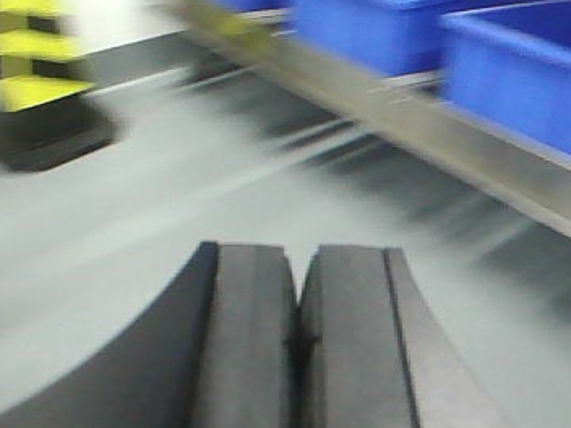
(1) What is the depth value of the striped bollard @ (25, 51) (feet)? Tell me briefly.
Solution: About 6.0ft from the camera.
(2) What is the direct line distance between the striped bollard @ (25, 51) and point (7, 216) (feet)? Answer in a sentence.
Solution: It's about 1.3ft.
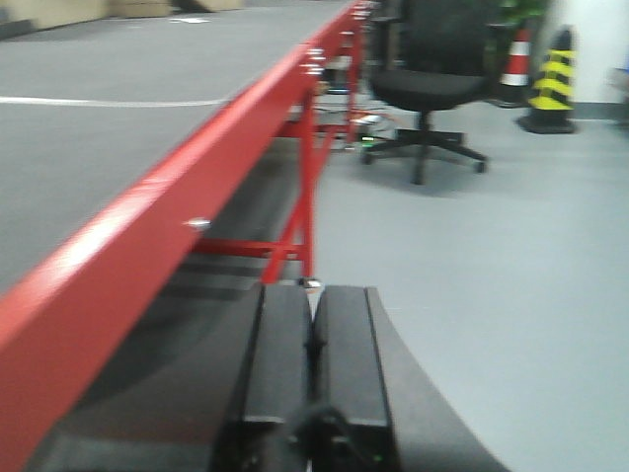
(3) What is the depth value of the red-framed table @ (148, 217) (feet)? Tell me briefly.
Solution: About 1.5ft from the camera.
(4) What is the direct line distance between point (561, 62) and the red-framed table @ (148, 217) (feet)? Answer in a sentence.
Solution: It's about 9.8ft.
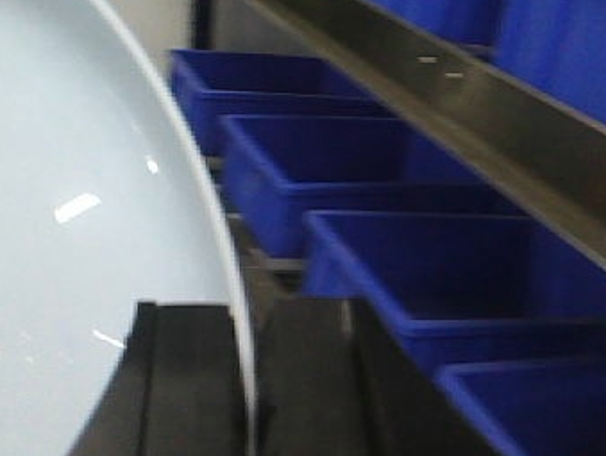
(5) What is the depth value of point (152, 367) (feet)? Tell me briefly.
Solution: About 0.3ft from the camera.
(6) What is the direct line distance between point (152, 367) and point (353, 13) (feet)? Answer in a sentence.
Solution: It's about 3.5ft.
